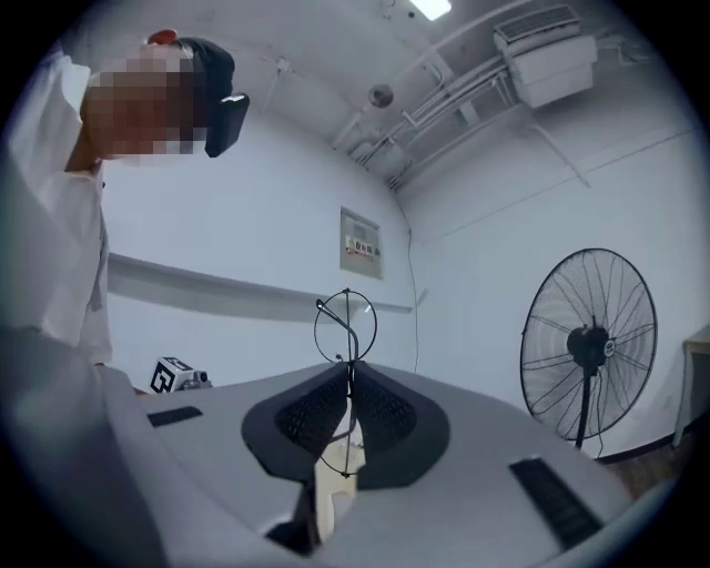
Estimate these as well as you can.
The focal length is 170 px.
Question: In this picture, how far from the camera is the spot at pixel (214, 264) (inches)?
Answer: about 25.8 inches

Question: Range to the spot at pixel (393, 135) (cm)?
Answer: about 145.3 centimeters

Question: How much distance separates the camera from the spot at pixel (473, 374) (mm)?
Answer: about 1131 millimeters

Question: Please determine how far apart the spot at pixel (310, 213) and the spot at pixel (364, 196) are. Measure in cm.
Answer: about 74.5 centimeters

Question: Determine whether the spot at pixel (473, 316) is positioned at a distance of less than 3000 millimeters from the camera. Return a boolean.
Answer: true

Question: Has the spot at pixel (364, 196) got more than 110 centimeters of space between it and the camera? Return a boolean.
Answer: true

